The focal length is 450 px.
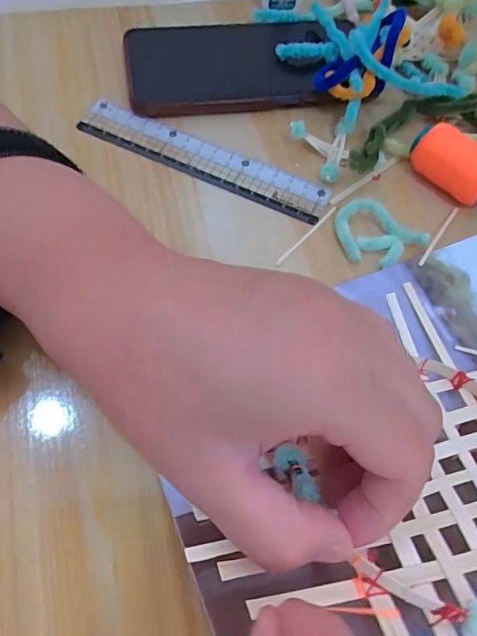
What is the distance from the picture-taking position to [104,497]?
18.6 cm

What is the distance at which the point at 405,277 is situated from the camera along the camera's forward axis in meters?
0.24

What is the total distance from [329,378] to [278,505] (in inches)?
1.66

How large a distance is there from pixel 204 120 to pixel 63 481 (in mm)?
226

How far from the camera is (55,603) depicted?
0.17 meters

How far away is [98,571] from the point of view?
0.581 feet

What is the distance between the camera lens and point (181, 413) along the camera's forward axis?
0.13 metres

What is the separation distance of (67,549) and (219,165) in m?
0.21

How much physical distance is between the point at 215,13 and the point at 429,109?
0.600 ft

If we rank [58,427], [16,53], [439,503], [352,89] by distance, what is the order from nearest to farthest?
[439,503] < [58,427] < [352,89] < [16,53]

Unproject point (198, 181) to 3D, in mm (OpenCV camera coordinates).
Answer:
(-24, -81, 270)

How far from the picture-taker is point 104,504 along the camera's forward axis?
0.18m

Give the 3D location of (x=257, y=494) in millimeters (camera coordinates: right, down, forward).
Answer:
(5, 51, 132)

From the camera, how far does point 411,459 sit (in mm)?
126

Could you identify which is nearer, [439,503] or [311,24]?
[439,503]

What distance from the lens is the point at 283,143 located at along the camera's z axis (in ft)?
0.95

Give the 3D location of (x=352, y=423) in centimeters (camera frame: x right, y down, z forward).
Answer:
(3.1, 2.9, 12.2)

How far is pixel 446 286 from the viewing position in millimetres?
236

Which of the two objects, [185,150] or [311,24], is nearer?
[185,150]

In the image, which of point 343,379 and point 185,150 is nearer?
point 343,379

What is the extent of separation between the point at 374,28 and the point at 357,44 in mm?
45

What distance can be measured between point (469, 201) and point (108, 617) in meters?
0.27

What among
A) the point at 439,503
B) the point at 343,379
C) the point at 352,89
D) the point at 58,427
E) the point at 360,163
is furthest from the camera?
the point at 352,89
